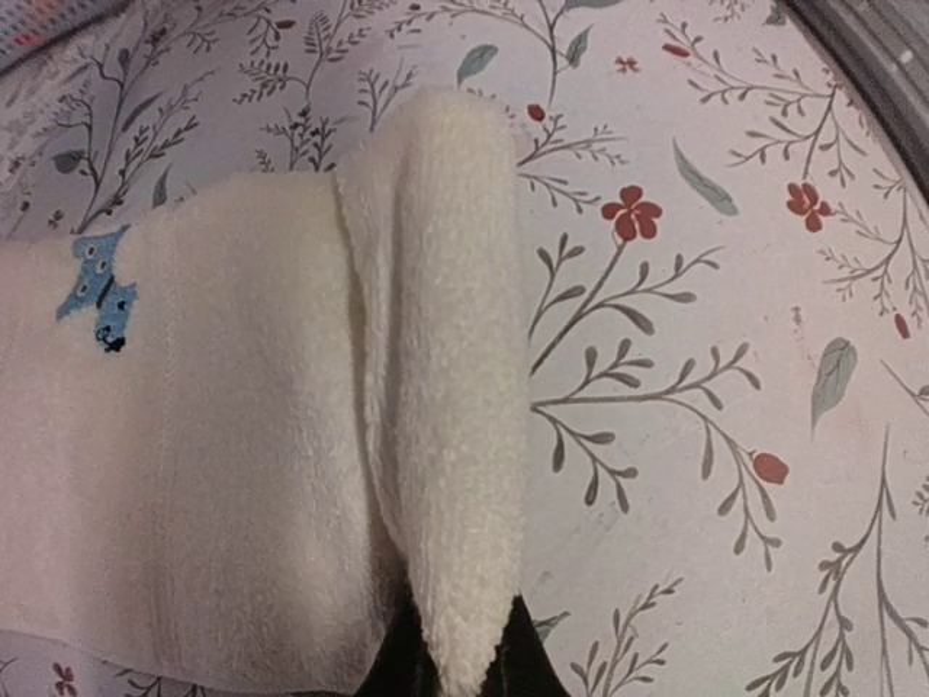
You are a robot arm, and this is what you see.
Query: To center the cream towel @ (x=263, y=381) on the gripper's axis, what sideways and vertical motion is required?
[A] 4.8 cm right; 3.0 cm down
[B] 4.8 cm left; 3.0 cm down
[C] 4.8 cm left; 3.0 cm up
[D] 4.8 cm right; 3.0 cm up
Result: C
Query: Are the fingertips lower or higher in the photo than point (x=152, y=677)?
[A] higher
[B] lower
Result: A
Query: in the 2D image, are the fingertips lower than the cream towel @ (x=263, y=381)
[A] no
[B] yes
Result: B
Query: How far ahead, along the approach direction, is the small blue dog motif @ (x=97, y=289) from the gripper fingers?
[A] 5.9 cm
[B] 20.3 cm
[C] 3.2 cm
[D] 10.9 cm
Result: A
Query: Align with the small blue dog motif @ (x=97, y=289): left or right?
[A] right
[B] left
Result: B
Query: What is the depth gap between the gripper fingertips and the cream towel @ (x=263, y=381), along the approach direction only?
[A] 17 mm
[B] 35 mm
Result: B
